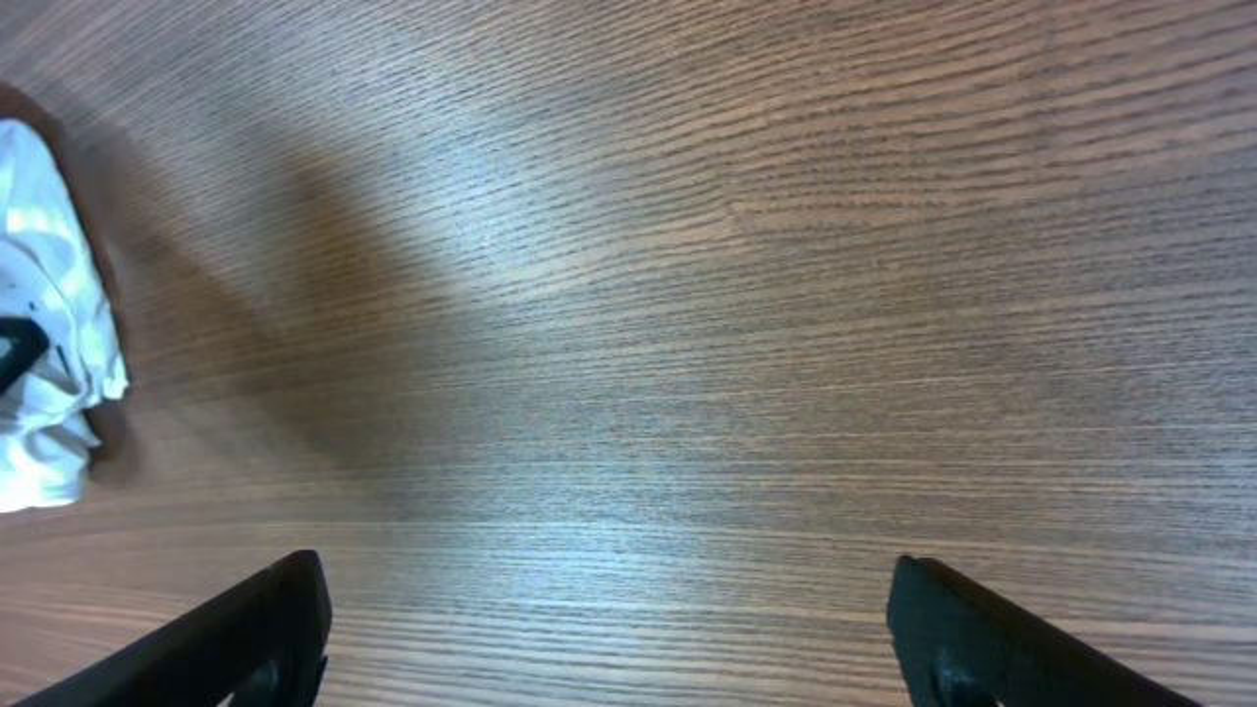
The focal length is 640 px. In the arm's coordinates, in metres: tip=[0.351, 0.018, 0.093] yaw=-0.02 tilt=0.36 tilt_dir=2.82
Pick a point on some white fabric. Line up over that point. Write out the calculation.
White fabric: at (50, 281)
Going straight down, the gripper lands at: (746, 363)
Offset right in the picture ~ -0.329 m
Offset up in the picture ~ 0.000 m
Picture right, in the arm's axes = (cos(yaw), sin(yaw)) = (cos(-0.02), sin(-0.02)) = (1.000, -0.020)
Picture up, in the arm's axes = (-sin(yaw), cos(yaw)) = (0.020, 1.000)
Move = offset right * picture right + offset up * picture up = -0.329 * (1.000, -0.020) + 0.000 * (0.020, 1.000) = (-0.329, 0.007) m
New position = tip + move = (0.351, 0.018) + (-0.329, 0.007) = (0.022, 0.025) m
Length of the move = sqrt((-0.329)**2 + 0.007**2) = 0.329 m
Lined up before the move (within 0.02 m)? 0.329 >= 0.02, so no
